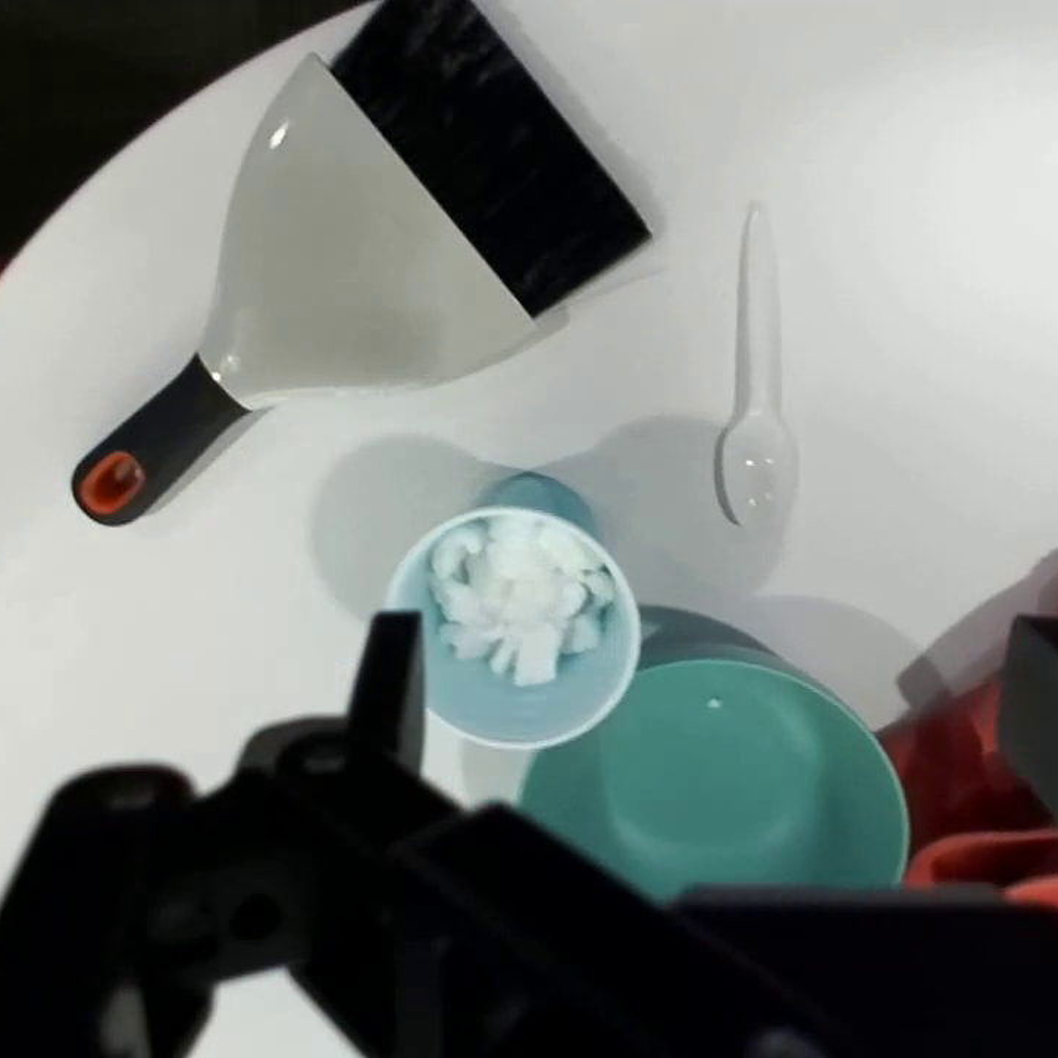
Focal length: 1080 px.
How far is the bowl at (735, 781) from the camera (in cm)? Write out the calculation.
Actual size: about 16.9 cm
Opposite edges: (519, 788), (892, 768)
Size in pixels = sqrt((892 - 519)^2 + (788 - 768)^2) = 374 px
Distance from the camera = focal length * actual size / size in pixels = 1080 * 16.9 / 374 = 48.8 cm
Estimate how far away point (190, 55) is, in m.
1.207
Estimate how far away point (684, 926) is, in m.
0.083
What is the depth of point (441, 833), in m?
0.096
